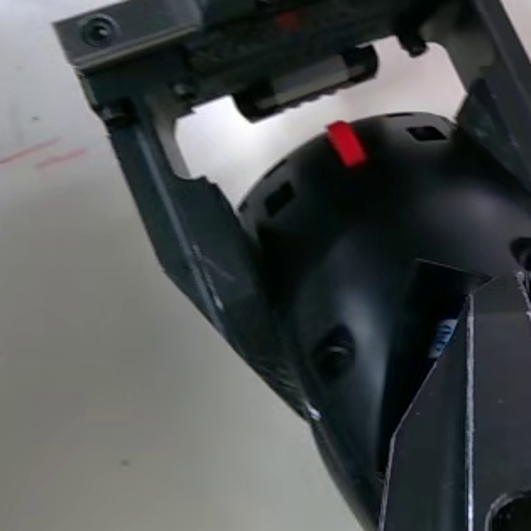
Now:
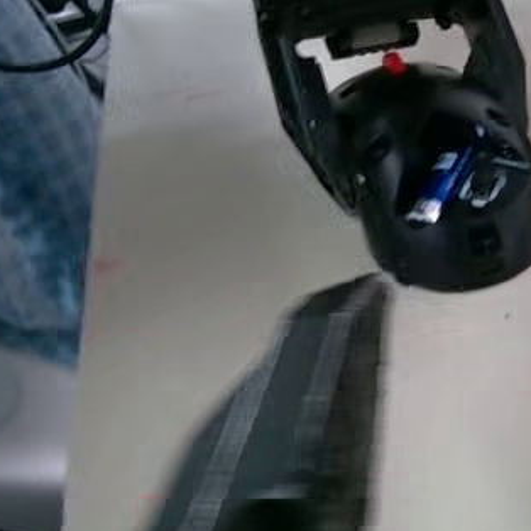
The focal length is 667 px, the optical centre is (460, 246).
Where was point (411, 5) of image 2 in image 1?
[358, 32]
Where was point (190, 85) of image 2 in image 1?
[42, 140]
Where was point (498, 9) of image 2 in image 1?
[499, 26]
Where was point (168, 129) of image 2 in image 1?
[13, 232]
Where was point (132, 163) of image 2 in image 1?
out of view
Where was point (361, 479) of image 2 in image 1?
on the gripper
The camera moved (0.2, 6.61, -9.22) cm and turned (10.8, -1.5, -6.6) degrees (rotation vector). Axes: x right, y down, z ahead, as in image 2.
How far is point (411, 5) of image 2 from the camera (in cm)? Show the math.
In image 1: (358, 32)
Lens distortion: small
Without the rotation = (358, 32) rotated by (-10.8, 1.5, 6.6) degrees = (397, 156)
Shift in y = 156 - 5 = 151 px
Pixels from centre = 156 - 246 = -90 px
Depth = (focal length * move down - pixels from centre * move ahead) / shift = (667 * 6.61 - (-90) * (-9.22)) / 151 = (4408.87 - 829.8) / 151 = 3579.07 / 151 = 23.7 cm
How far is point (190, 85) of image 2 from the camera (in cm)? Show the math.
In image 1: (42, 140)
Lens distortion: small
Without the rotation = (42, 140) rotated by (-10.8, 1.5, 6.6) degrees = (80, 222)
Shift in y = 222 - 85 = 137 px
Pixels from centre = 222 - 246 = -24 px
Depth = (focal length * move down - pixels from centre * move ahead) / shift = (667 * 6.61 - (-24) * (-9.22)) / 137 = (4408.87 - 221.28) / 137 = 4187.59 / 137 = 30.6 cm
